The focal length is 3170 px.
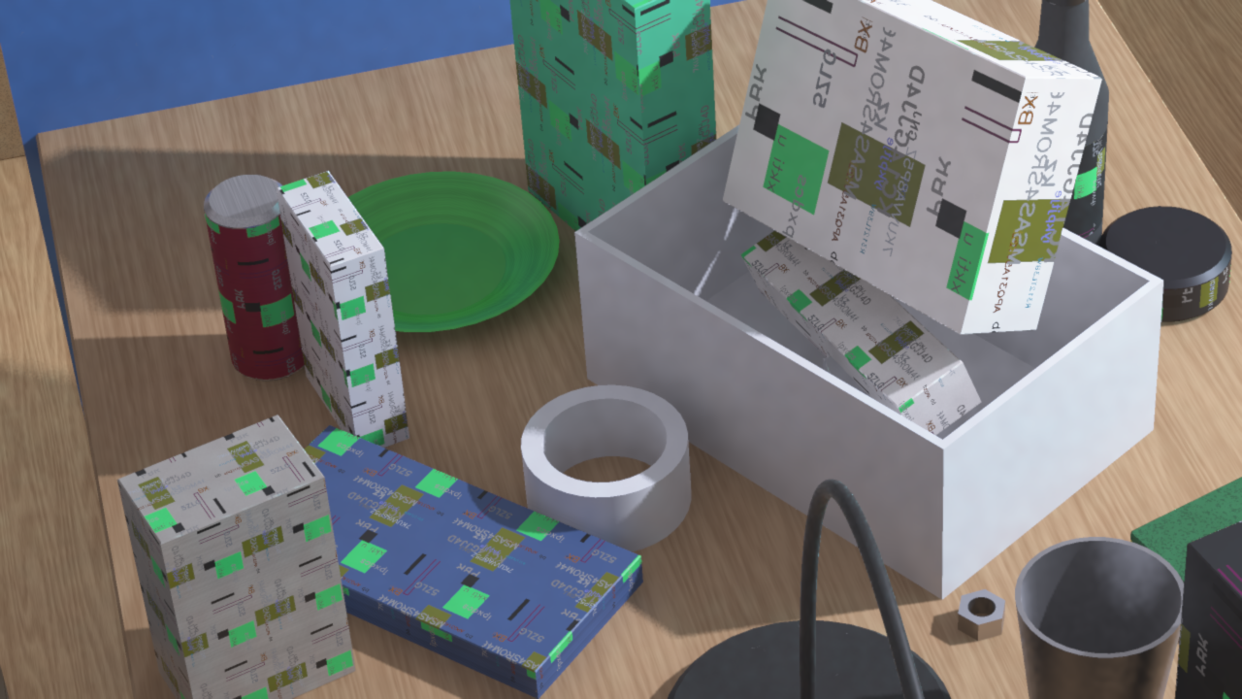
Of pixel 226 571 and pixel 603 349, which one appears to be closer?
pixel 226 571

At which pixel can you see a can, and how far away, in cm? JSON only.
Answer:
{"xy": [253, 277], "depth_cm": 199.6}

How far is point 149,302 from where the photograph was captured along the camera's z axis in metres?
2.127

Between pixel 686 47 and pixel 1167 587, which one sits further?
pixel 686 47

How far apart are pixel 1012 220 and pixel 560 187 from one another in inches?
16.26

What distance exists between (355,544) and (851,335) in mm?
325

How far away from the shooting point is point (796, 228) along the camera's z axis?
1955 mm

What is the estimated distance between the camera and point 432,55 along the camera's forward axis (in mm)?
2321

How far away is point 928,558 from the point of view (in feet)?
6.104

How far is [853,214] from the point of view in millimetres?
1914

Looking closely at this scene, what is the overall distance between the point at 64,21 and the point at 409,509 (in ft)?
1.701

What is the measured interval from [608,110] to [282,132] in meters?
0.327

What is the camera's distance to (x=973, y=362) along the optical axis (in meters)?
2.027

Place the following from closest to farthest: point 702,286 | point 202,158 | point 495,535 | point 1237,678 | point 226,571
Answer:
point 1237,678
point 226,571
point 495,535
point 702,286
point 202,158

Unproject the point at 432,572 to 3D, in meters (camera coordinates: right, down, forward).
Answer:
(-0.112, 0.132, 1.880)

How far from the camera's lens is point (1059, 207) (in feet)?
6.088

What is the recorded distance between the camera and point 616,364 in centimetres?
200.6

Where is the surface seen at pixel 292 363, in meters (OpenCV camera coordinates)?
(-0.212, 0.009, 2.050)
